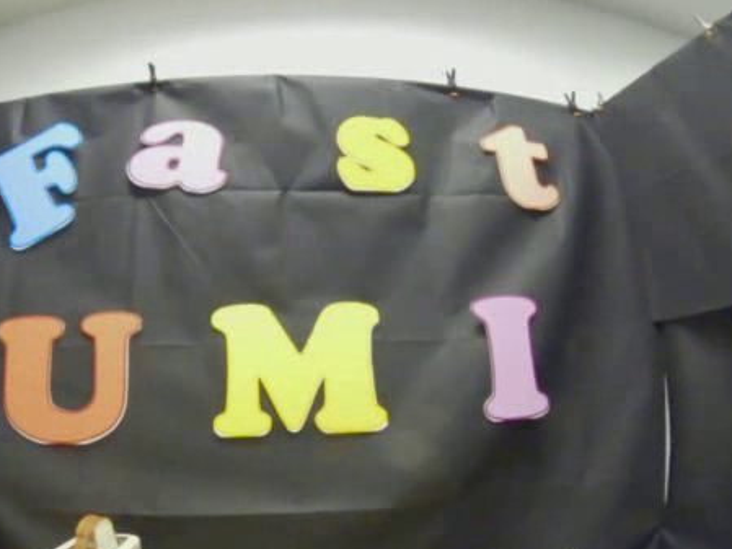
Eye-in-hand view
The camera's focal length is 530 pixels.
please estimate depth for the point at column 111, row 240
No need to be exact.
I'd say 109 cm.
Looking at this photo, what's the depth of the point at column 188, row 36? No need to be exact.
Roughly 154 cm from the viewpoint.
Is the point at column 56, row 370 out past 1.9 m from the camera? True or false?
False.
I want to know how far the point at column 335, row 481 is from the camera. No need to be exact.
The camera is 95 cm from the point at column 335, row 481.
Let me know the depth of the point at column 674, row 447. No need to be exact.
Roughly 112 cm from the viewpoint.
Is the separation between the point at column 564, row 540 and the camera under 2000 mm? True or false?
True.
